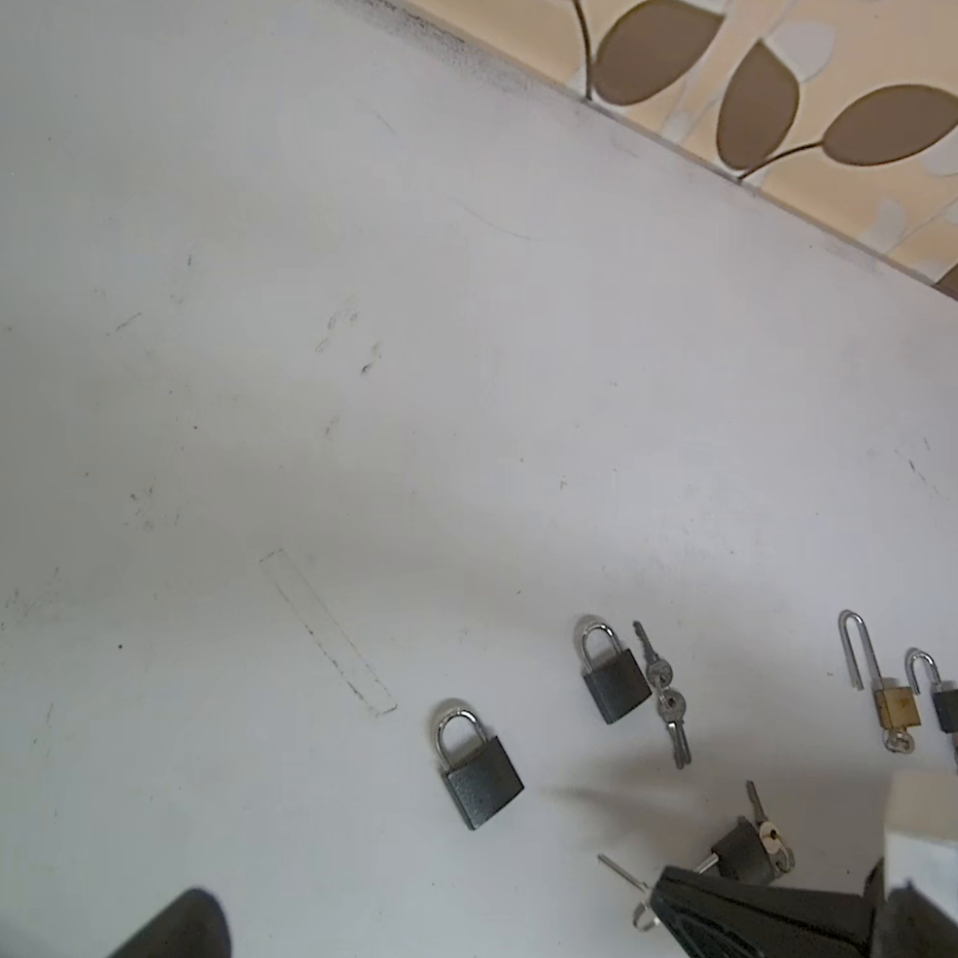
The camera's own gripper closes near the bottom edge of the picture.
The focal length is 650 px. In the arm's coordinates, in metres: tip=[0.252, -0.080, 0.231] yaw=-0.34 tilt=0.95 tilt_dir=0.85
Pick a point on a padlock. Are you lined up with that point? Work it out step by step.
Padlock: at (482, 782)
Going straight down, the gripper lands at: (310, 878)
Error right in the image ≈ 0.071 m
Error up in the image ≈ 0.038 m
Image right, in the arm's axes = (cos(yaw), sin(yaw)) = (cos(-0.34), sin(-0.34)) = (0.943, -0.333)
Image up, in the arm's axes = (-sin(yaw), cos(yaw)) = (0.333, 0.943)
Move = error right * image right + error up * image up = 0.071 * (0.943, -0.333) + 0.038 * (0.333, 0.943) = (0.080, 0.012) m
Goal = tip + move = (0.252, -0.080) + (0.080, 0.012) = (0.332, -0.068) m
Distance to move = sqrt(0.080^2 + 0.012^2) = 0.081 m
Lined up (within 0.02 m)? 0.081 >= 0.02, so no
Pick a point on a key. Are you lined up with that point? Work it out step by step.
Key: at (670, 700)
Going straight down, the gripper lands at: (310, 878)
Error right in the image ≈ 0.189 m
Error up in the image ≈ 0.084 m
Image right, in the arm's axes = (cos(yaw), sin(yaw)) = (cos(-0.34), sin(-0.34)) = (0.943, -0.333)
Image up, in the arm's axes = (-sin(yaw), cos(yaw)) = (0.333, 0.943)
Move = error right * image right + error up * image up = 0.189 * (0.943, -0.333) + 0.084 * (0.333, 0.943) = (0.206, 0.016) m
Goal = tip + move = (0.252, -0.080) + (0.206, 0.016) = (0.458, -0.064) m
Distance to move = sqrt(0.206^2 + 0.016^2) = 0.207 m
Lined up (within 0.02 m)? 0.207 >= 0.02, so no
